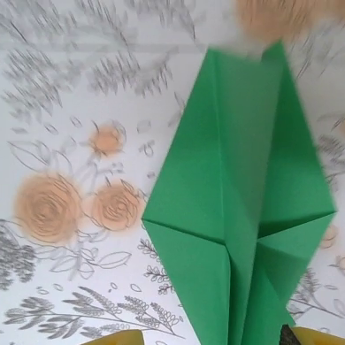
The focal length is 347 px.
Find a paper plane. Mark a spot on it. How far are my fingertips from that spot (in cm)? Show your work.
Where the fingertips would meet: pixel (214, 343), depth ≈ 9.3 cm
Paper plane: pixel (239, 221), depth ≈ 17.8 cm
Forward = object depth - fingertip depth = 17.8 - 9.3 = 8.5 cm
Right of the fingertips ≈ 1.4 cm
Down from the fingertips ≈ -3.1 cm
Straight-line distance = √(forward² + right² + down²) = √(8.5² + 1.4² + (-3.1)²) = 9.2 cm
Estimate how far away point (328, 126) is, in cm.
18.7
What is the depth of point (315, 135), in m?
0.19
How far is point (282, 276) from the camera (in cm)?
19.3
